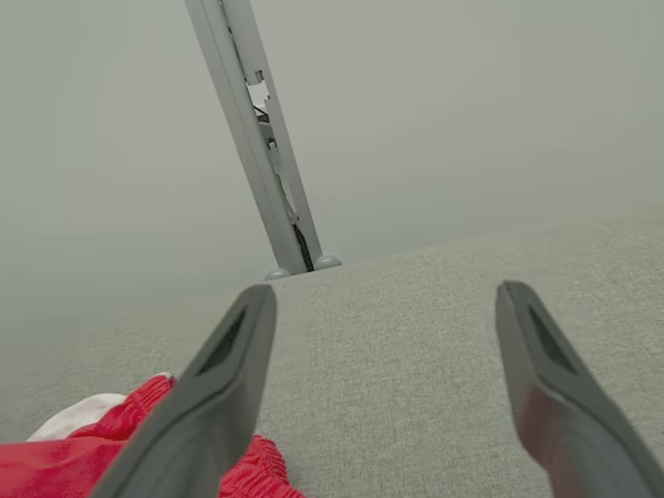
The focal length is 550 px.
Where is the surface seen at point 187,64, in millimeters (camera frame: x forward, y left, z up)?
(645, 169, 217)

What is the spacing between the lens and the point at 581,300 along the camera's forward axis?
33.6cm

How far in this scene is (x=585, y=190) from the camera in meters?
0.724

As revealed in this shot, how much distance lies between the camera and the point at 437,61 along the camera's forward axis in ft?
2.116

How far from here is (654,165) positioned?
0.706 metres

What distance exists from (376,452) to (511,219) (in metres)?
0.547

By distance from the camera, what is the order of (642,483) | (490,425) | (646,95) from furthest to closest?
(646,95)
(490,425)
(642,483)

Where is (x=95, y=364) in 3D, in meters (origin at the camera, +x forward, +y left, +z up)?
(0.413, 0.168, -0.082)

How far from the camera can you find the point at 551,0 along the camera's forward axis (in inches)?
23.92

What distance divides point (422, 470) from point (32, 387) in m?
0.291

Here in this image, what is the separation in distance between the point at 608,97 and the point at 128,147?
0.608 m

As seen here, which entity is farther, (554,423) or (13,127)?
(13,127)

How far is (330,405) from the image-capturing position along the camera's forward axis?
30.5 cm

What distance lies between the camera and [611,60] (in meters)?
0.640

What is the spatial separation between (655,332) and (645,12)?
19.73 inches

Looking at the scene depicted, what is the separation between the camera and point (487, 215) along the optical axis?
2.440 ft

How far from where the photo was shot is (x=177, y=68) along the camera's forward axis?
64.6 cm

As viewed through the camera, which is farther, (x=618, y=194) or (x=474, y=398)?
(x=618, y=194)

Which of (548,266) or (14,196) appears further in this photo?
(14,196)

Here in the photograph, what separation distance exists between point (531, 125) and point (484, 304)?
412 mm

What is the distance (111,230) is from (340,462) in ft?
1.864

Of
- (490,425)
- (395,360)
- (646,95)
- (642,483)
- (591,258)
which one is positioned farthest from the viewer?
(646,95)

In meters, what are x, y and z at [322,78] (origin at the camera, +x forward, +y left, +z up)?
(0.657, 0.011, 0.208)
